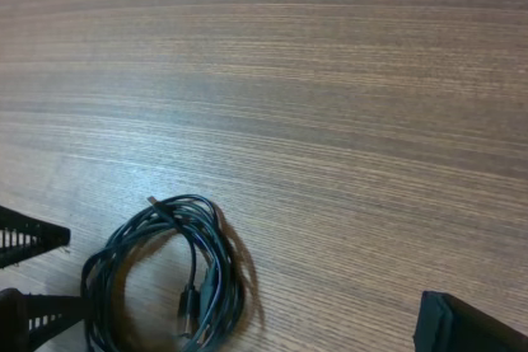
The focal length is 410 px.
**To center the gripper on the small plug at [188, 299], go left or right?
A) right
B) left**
B) left

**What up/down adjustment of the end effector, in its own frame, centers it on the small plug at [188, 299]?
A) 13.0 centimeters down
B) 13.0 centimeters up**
A) 13.0 centimeters down

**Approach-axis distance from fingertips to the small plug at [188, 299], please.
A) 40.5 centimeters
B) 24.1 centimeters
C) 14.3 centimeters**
C) 14.3 centimeters

